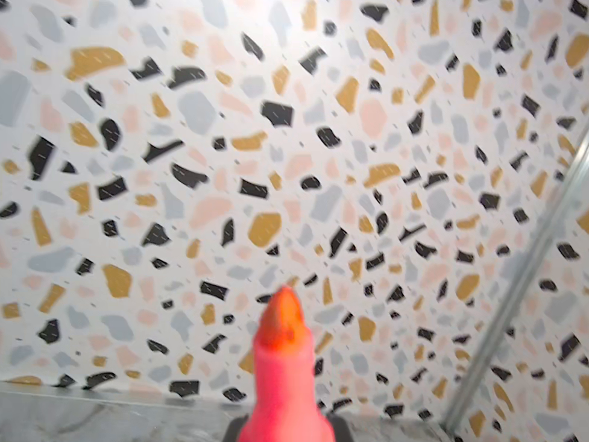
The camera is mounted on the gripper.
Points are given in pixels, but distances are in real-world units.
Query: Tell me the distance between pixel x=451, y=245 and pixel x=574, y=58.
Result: Approx. 0.411m.
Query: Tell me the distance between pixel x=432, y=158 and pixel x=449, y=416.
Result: Approx. 0.623m.
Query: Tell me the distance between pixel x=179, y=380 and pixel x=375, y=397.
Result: Approx. 0.442m.
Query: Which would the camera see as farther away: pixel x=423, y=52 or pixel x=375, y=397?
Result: Pixel x=375, y=397.
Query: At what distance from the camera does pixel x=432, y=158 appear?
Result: Approx. 0.758m.
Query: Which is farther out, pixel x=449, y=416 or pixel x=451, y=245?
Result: Pixel x=449, y=416.
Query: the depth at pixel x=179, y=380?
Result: Approx. 0.759m.
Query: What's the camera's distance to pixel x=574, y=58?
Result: Approx. 0.778m.
